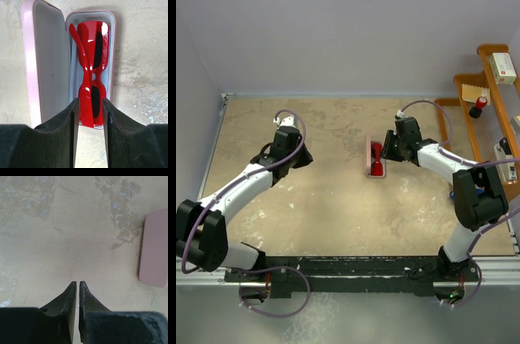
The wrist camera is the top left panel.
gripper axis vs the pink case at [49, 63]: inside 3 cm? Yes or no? No
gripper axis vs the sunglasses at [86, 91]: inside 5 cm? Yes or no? Yes
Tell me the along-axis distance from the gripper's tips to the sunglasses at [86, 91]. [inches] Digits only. 1.1
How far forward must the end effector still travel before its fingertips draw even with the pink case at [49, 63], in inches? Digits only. 1.6
